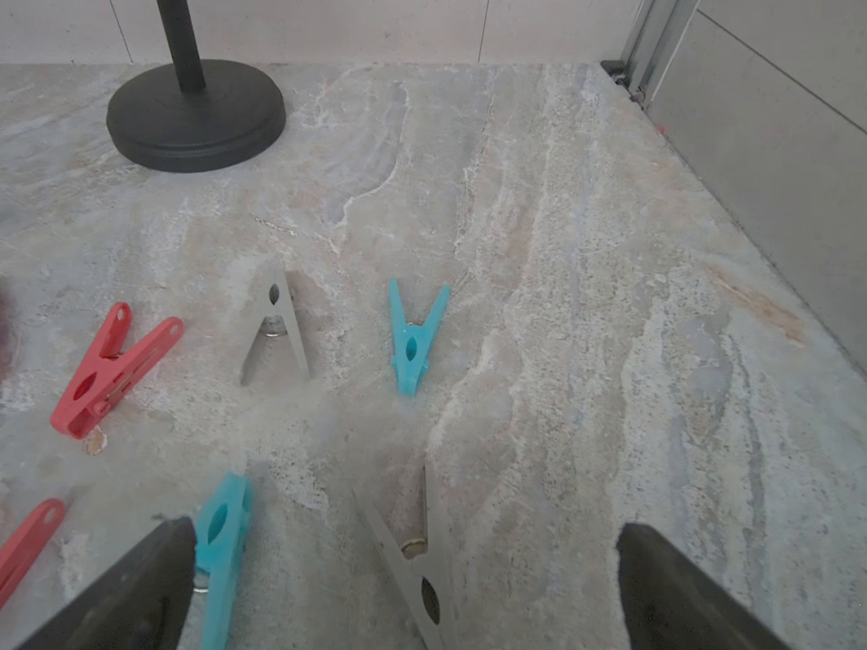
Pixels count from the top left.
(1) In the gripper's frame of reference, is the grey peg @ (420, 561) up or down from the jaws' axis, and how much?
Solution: Down by 4.9 cm.
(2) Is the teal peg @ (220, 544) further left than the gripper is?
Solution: yes
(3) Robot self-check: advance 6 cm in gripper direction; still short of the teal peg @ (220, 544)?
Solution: no
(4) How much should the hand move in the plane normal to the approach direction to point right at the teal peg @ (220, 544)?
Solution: Left by 5.9 cm, down by 4.3 cm.
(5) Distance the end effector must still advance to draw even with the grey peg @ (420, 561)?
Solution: Approximately 2.8 cm.
